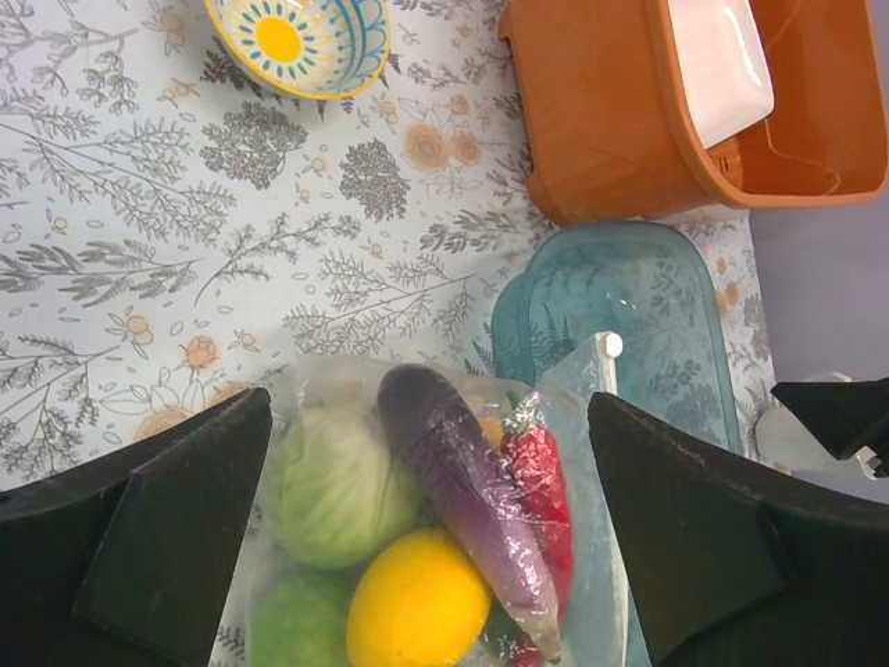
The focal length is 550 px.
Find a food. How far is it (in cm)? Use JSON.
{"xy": [421, 605], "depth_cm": 26.6}
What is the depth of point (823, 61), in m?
0.581
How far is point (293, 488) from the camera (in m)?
0.291
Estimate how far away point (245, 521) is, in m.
0.132
